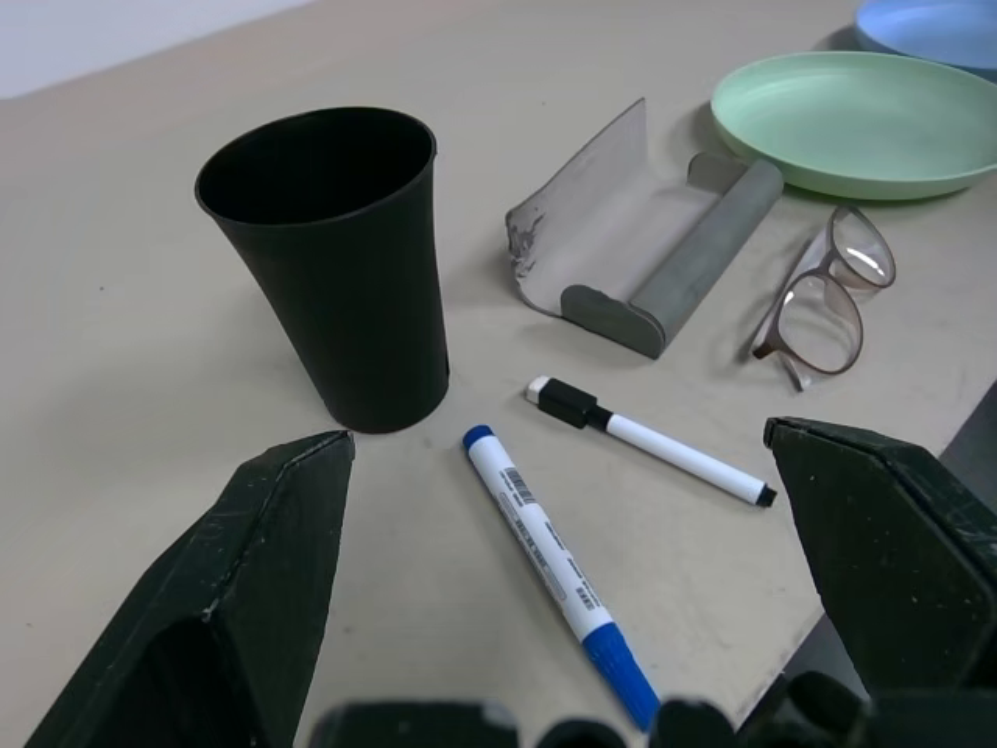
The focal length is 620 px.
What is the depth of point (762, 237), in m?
0.320
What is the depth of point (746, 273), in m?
0.302
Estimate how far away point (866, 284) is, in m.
0.292
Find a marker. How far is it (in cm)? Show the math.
Position in the image: (600, 638)
Opposite edges: (547, 587), (578, 567)
Apparent size = √((578 - 547)² + (587 - 567)²) = 37 px
Physical size ≈ 1.2 cm
Depth = focal length · physical size / apparent size = 620 · 1.2 / 37 = 20.1 cm
